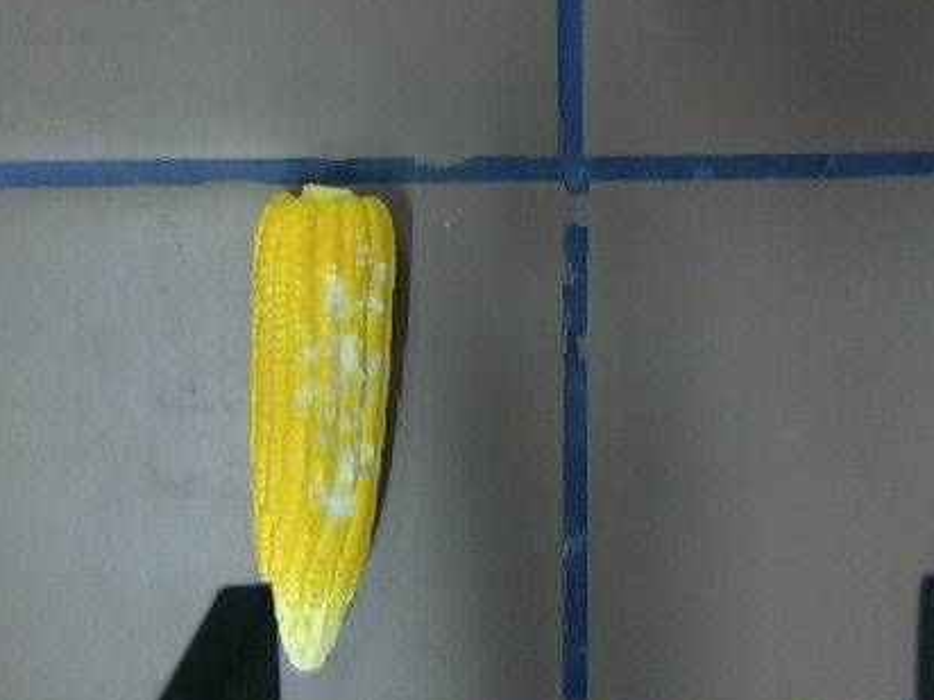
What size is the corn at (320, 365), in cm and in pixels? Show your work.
True size ~ 18.7 cm
Edge pixels: (313, 667), (325, 189)
Size in pixels = sqrt((325 - 313)**2 + (667 - 189)**2) = 478 px
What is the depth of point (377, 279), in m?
0.382
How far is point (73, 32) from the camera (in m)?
0.397
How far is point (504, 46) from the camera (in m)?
0.411
